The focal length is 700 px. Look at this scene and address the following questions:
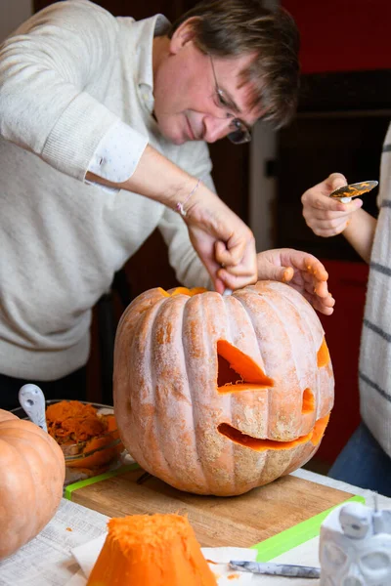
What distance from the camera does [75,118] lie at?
1045 mm

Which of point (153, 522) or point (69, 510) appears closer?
point (153, 522)

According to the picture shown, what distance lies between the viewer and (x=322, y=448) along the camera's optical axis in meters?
2.82

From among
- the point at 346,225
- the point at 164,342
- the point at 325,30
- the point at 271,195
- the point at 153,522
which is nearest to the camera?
the point at 153,522

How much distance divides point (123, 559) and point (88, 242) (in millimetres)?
912

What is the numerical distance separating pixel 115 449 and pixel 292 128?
1.97m

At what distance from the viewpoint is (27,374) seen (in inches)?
64.2

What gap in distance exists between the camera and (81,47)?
4.24 ft

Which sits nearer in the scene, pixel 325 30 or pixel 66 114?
pixel 66 114

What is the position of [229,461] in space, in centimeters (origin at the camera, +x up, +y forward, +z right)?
(-24, 100, 5)

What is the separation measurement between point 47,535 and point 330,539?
0.44 metres

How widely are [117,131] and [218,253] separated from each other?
280mm

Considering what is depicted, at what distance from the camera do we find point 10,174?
1.45 m

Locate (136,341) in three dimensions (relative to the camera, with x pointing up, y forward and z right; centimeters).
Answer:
(-7, 104, -9)

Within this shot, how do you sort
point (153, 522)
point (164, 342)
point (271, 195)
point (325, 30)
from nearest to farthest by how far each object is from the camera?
point (153, 522) < point (164, 342) < point (325, 30) < point (271, 195)

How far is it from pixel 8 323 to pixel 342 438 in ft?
5.23

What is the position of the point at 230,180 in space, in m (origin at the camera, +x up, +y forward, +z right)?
(0.51, 3.20, 0.16)

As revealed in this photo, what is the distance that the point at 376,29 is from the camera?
251 cm

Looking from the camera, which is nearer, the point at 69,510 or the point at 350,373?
the point at 69,510

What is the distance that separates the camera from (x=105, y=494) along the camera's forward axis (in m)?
1.06

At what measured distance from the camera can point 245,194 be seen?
3174 millimetres

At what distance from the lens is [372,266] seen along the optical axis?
1249 mm

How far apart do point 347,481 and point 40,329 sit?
0.75m
